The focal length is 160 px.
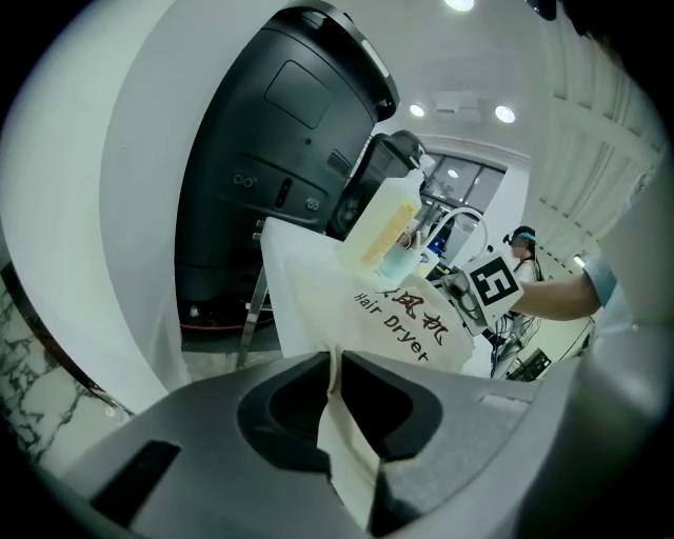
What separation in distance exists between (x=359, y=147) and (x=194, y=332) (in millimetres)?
862

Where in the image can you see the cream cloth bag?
[395,317]

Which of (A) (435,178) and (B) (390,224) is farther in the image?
(A) (435,178)

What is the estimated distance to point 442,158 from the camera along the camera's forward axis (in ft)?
14.795

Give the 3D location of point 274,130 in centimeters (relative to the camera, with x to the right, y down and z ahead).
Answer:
(-14.2, -32.9, 28.2)

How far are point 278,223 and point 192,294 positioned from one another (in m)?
0.385

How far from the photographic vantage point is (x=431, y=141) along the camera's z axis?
423.4 cm

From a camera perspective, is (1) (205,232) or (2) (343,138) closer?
(1) (205,232)

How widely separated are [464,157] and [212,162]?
266.59 inches

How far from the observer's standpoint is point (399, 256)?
450mm

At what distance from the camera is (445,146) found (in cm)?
395.6

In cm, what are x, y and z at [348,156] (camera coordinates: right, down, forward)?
(4.2, -38.9, 46.6)

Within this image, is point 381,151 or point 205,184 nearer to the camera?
point 205,184

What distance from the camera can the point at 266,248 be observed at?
245mm

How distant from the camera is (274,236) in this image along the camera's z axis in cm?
25.8

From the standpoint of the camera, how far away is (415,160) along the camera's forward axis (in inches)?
29.47

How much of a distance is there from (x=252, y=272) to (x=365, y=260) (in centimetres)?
37.6

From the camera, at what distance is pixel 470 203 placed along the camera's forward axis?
3.849 metres
